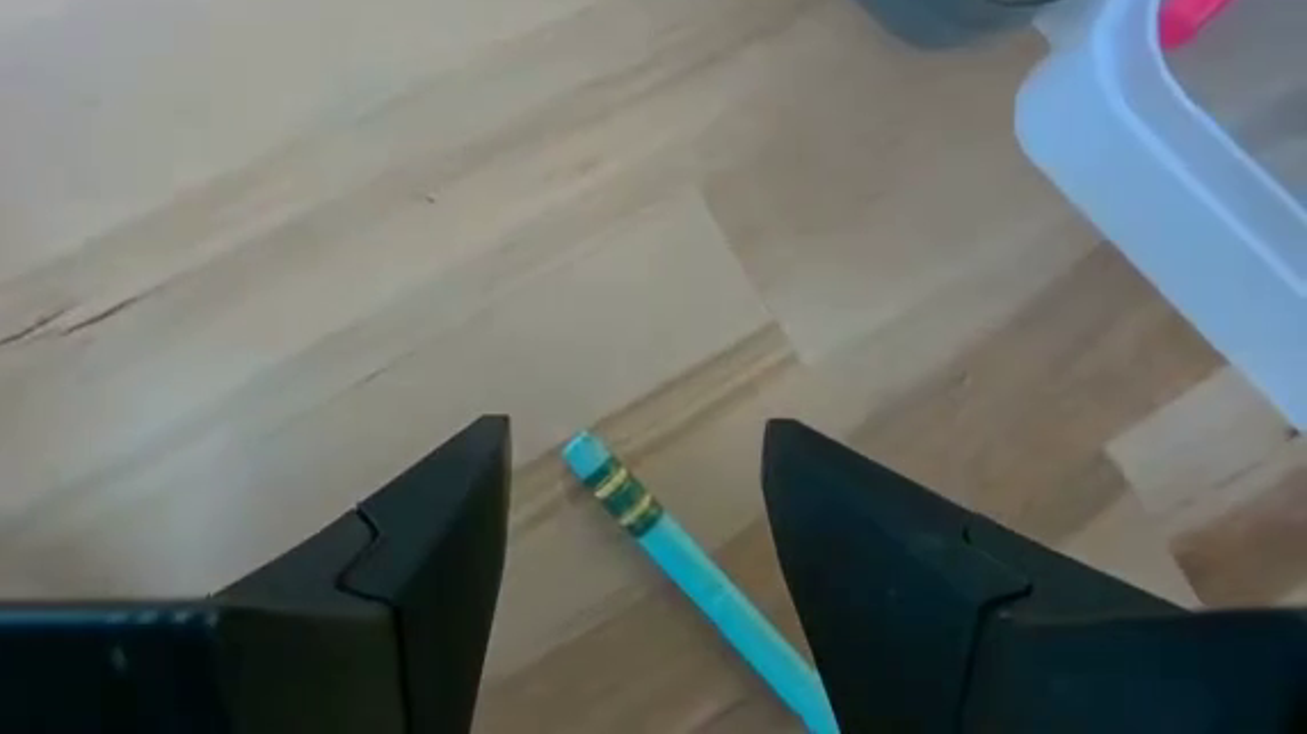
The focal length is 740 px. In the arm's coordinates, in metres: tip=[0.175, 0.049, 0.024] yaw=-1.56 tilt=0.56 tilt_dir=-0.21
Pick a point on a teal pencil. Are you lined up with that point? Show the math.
Teal pencil: at (624, 495)
Spot straight below the gripper: (616, 461)
Gap right in the picture ≈ 0.002 m
Gap up in the picture ≈ -0.006 m
Picture right, in the arm's axes = (cos(yaw), sin(yaw)) = (cos(-1.56), sin(-1.56)) = (0.011, -1.000)
Picture up, in the arm's axes = (-sin(yaw), cos(yaw)) = (1.000, 0.011)
Move = gap right × picture right + gap up × picture up = 0.002 × (0.011, -1.000) + (-0.006) × (1.000, 0.011) = (-0.006, -0.002) m
Goal = tip + move = (0.175, 0.049) + (-0.006, -0.002) = (0.169, 0.047) m
Length of the move = √((-0.006)² + (-0.002)²) = 0.006 m
Lined up (within 0.02 m)? 0.006 < 0.02, so yes
